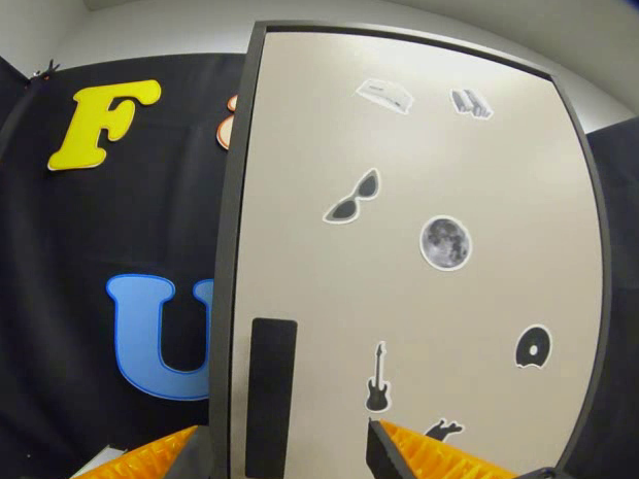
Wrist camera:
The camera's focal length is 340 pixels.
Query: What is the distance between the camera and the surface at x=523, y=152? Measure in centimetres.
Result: Approximately 28.9 centimetres.
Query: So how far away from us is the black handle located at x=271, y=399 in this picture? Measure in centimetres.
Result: Depth: 22.8 centimetres.
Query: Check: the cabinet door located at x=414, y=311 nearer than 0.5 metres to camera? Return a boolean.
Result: True
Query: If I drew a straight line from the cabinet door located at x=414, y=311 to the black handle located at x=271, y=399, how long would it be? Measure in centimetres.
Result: Around 13.6 centimetres.
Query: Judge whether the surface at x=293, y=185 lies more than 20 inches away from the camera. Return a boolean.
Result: False
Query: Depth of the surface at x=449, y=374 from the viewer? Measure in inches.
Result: Close to 9.5 inches.
